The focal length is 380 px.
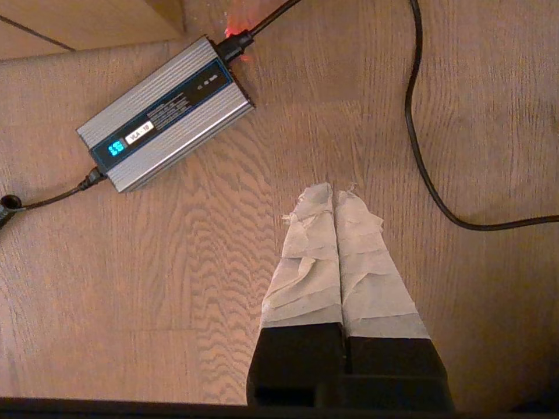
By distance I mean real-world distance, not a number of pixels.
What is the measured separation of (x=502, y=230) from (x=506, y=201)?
43 millimetres

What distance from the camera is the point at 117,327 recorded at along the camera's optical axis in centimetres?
62.9

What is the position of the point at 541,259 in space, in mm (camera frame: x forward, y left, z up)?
(541, -385, -73)

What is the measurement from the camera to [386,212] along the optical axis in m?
0.555

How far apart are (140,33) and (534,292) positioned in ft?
2.199

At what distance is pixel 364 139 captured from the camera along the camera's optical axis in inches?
21.52

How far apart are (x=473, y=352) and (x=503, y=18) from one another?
487 mm

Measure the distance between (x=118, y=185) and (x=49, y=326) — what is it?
0.299 meters

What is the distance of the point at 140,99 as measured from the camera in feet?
1.712

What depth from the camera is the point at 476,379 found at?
0.575 m

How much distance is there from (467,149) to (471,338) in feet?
0.948

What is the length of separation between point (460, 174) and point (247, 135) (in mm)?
315

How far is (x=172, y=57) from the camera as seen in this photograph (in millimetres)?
560

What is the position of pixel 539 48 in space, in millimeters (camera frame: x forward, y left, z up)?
(505, -355, 220)

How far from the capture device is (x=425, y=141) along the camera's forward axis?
0.538 metres

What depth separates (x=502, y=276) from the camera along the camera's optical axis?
55.0 cm

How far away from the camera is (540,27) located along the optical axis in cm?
50.1

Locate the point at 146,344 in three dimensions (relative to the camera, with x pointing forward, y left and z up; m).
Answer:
(0.628, 0.219, -0.223)
